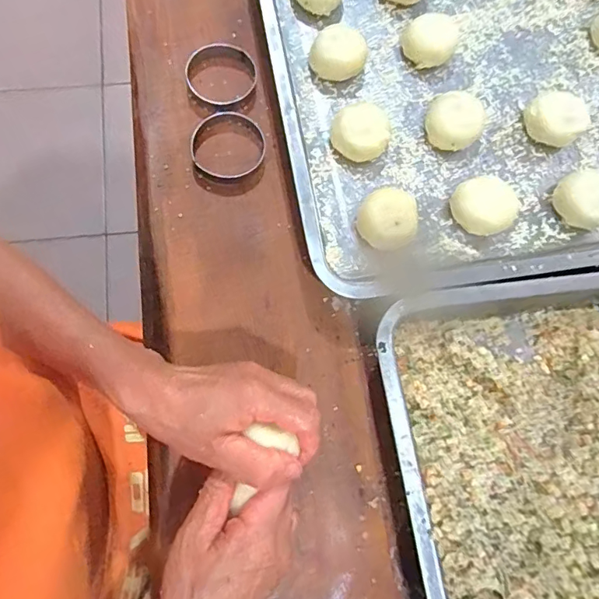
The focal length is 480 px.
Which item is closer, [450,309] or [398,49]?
[450,309]

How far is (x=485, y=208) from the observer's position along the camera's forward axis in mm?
445

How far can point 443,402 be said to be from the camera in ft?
1.265

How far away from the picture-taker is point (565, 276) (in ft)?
1.305

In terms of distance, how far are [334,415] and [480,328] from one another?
14.2 centimetres

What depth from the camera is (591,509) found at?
1.109 ft

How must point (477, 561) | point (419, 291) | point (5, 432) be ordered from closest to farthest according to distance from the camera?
1. point (5, 432)
2. point (477, 561)
3. point (419, 291)

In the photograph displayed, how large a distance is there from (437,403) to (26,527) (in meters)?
0.288

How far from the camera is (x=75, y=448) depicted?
12.55 inches

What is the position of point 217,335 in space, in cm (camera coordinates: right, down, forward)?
(-7.0, 3.0, 40.3)

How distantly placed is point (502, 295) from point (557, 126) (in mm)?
199

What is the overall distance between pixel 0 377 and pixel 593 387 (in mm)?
410

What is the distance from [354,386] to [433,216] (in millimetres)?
170

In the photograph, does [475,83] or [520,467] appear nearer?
[520,467]

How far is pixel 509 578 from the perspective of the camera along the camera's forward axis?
334 mm

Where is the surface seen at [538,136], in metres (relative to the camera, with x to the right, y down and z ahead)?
(0.225, -0.156, 0.465)

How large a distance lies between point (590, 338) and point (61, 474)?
1.356ft

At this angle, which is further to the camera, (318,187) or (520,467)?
(318,187)

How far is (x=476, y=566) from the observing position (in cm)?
34.3

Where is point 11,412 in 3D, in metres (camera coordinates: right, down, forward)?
(-0.166, 0.065, 0.265)

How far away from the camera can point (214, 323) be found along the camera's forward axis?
403 mm

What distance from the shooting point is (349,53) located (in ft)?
1.467

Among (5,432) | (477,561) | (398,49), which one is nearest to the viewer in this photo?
(5,432)
